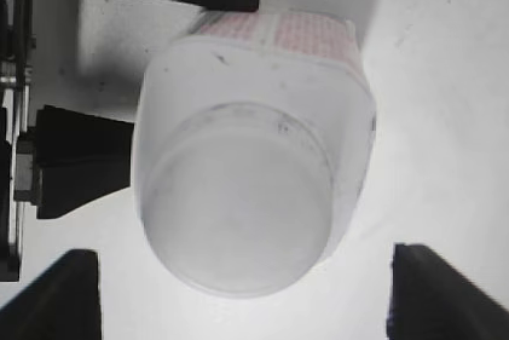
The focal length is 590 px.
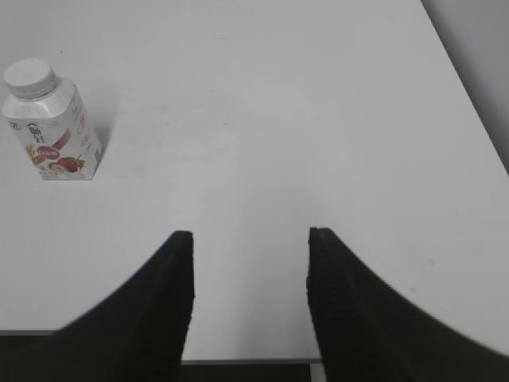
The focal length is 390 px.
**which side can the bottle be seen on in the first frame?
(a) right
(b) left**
a

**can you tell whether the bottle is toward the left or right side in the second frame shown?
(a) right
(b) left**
b

